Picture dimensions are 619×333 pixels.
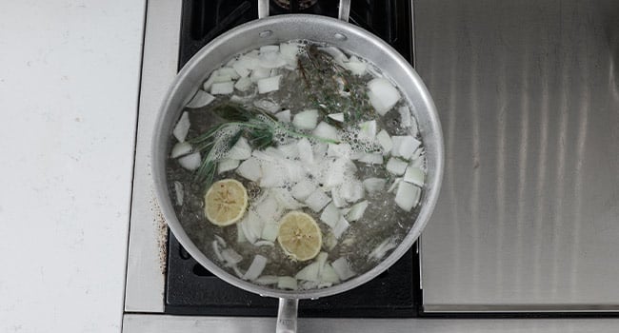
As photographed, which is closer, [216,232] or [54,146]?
[216,232]

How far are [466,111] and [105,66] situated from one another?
2.32 feet

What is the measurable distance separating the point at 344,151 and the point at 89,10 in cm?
61

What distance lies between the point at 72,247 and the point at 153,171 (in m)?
0.32

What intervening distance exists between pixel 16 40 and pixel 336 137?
681 mm

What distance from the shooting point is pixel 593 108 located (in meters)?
1.21

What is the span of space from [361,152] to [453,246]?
0.26 metres

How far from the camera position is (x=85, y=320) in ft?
3.65

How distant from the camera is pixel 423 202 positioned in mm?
1021

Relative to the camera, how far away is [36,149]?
118 centimetres

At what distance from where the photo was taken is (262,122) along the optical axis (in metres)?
1.04

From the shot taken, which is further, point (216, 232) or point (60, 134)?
point (60, 134)

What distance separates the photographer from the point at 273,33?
1.05m

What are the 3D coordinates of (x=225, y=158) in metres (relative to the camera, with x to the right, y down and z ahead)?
(-0.14, -0.01, 1.02)

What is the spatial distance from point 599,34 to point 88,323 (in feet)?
3.71

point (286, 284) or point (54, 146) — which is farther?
point (54, 146)

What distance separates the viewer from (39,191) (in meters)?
1.16

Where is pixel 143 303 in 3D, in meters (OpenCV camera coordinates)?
(-0.29, 0.24, 1.10)

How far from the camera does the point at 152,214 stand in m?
1.13

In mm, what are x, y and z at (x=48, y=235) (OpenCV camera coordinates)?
(-482, 127, 1145)

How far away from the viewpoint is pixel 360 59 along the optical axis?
108 cm
